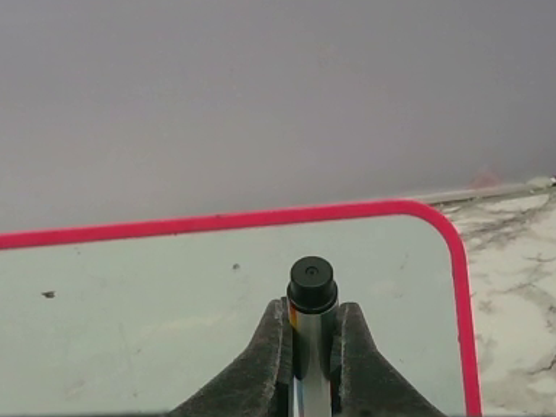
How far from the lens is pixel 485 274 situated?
1.713 feet

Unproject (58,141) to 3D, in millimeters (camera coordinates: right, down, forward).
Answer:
(-220, -67, 606)

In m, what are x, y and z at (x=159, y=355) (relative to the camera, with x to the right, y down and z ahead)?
(-0.043, 0.055, 0.214)

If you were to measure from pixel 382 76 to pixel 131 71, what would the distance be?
248mm

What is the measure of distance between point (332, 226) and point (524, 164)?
0.51m

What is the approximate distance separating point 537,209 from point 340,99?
0.815 feet

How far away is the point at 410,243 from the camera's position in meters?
0.21

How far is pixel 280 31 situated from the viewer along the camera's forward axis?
1.822ft

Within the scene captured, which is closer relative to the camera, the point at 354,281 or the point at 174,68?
the point at 354,281

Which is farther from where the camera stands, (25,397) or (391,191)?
(391,191)

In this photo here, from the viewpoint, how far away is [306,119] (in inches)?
23.85

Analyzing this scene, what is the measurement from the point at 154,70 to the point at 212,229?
0.39 metres

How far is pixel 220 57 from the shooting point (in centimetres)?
56.6

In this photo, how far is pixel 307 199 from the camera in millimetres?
659

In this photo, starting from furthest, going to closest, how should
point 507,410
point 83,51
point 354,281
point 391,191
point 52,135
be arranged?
point 391,191 > point 52,135 > point 83,51 > point 507,410 > point 354,281

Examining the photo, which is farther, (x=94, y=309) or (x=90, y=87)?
(x=90, y=87)

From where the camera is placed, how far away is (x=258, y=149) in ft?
2.04

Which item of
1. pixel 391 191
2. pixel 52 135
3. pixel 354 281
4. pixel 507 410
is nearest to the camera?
pixel 354 281

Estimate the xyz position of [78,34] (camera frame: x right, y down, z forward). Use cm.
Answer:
(-18.0, -15.8, 55.0)

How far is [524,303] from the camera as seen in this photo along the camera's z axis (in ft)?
1.58

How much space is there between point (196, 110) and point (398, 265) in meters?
0.42

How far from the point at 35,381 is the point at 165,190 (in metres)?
0.44

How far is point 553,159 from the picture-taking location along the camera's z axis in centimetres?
64.6
